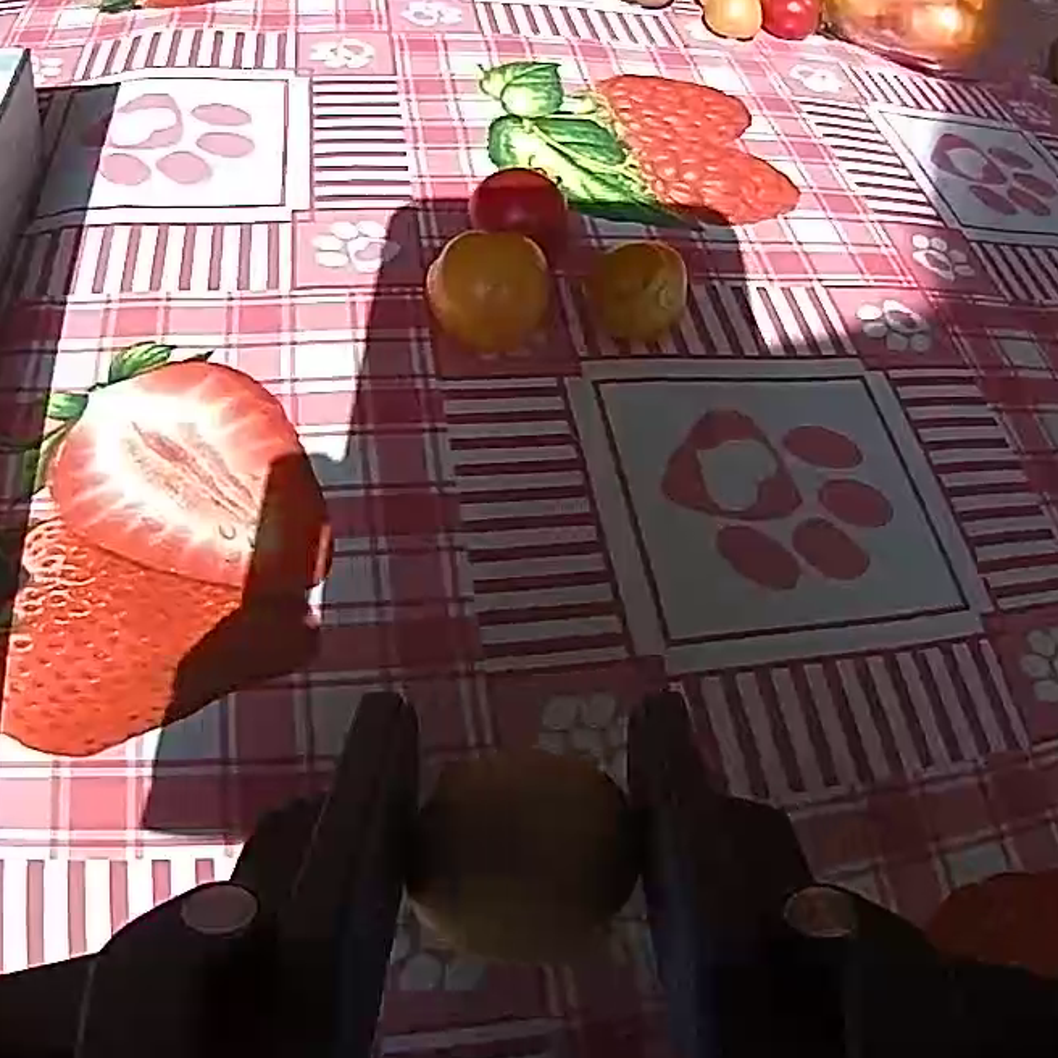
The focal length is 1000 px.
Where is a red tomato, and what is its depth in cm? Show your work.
Pixel: (516, 197)
Endpoints: (477, 187), (567, 225)
Apparent size = √((567 - 477)² + (225 - 187)²) = 98 px
Actual size ≈ 2.1 cm
Distance = focal length · actual size / apparent size = 1000 · 2.1 / 98 = 21.4 cm
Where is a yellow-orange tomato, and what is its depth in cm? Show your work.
Pixel: (491, 278)
Endpoints: (426, 291), (550, 291)
Apparent size = 550 - 426 = 124 px
Actual size ≈ 2.4 cm
Distance = focal length · actual size / apparent size = 1000 · 2.4 / 124 = 19.4 cm
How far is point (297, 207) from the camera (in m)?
0.225
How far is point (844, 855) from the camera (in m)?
0.145
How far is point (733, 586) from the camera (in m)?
0.175
